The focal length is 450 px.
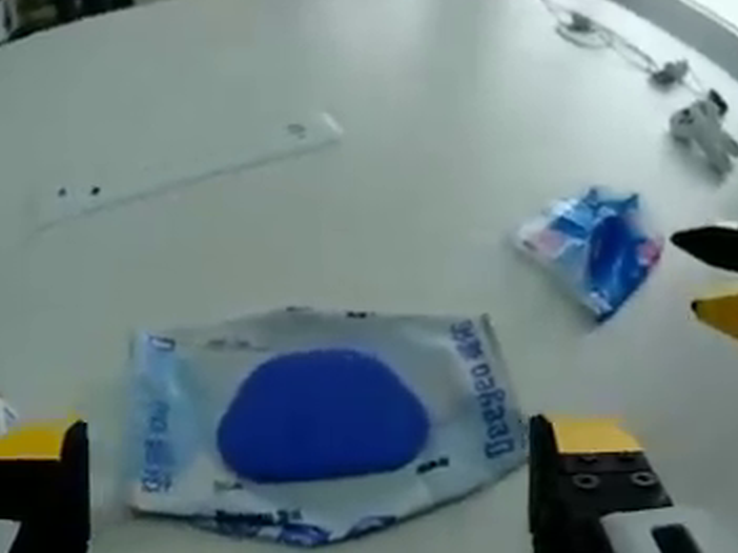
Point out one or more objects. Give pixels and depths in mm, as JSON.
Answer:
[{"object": "pouch", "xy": [316, 421], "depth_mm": 226}, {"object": "table", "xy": [274, 64], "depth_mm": 509}, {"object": "ruler", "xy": [190, 167], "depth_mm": 360}]

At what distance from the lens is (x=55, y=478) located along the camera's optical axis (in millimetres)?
69

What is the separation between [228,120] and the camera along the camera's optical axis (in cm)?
41.3

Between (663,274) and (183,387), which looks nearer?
(183,387)

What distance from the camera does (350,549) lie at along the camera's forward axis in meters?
0.195

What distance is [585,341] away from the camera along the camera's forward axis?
0.298 meters

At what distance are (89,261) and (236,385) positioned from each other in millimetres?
156

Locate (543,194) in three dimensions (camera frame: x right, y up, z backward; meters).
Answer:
(0.170, 0.074, -0.401)

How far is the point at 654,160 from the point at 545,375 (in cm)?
40.7

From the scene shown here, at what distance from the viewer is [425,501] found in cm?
21.3

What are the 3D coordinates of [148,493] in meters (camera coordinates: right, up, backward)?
(-0.102, -0.109, -0.181)

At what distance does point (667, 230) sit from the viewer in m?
0.402

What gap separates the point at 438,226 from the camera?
352 mm

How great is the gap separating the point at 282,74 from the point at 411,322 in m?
0.371

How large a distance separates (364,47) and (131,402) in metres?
0.554

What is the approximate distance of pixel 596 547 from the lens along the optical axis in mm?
66

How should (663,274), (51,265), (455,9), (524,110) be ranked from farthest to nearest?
(455,9), (524,110), (663,274), (51,265)

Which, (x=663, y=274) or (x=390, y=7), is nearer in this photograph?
(x=663, y=274)
